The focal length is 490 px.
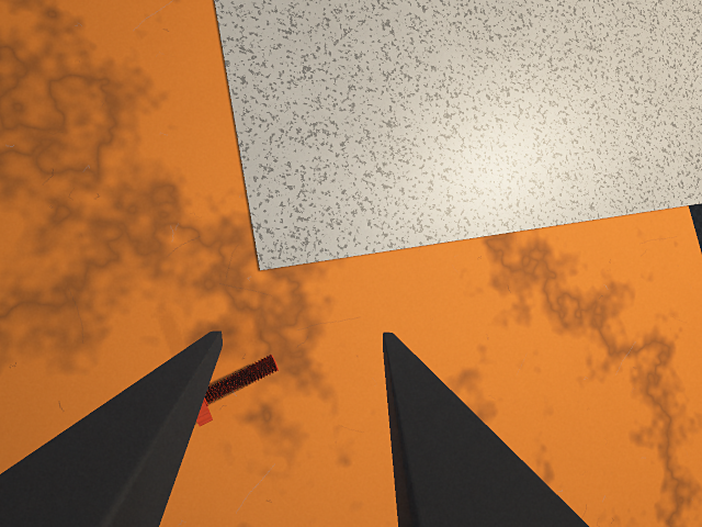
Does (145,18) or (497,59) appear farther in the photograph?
(497,59)

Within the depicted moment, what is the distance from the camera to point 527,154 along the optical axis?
0.891 feet

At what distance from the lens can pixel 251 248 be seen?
0.219 metres

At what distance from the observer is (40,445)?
0.185 meters

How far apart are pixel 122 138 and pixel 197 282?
6.8cm

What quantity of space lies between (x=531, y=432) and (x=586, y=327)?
0.065m

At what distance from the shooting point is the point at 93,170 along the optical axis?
0.203 m

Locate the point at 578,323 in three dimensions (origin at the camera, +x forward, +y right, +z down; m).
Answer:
(0.269, 0.124, 0.033)

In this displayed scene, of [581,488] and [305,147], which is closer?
[305,147]

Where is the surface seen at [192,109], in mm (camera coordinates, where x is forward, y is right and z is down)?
(219, -70, -68)

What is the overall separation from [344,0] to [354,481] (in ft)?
0.757

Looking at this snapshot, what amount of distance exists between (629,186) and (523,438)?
16.0 centimetres

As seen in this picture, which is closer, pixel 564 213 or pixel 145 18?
pixel 145 18

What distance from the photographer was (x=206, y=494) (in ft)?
0.659

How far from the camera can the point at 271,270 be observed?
22.1cm

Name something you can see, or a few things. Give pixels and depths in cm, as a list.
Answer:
- bolt [235,382]: 19.8 cm

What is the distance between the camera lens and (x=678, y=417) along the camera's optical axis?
282mm

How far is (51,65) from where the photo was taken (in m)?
0.203
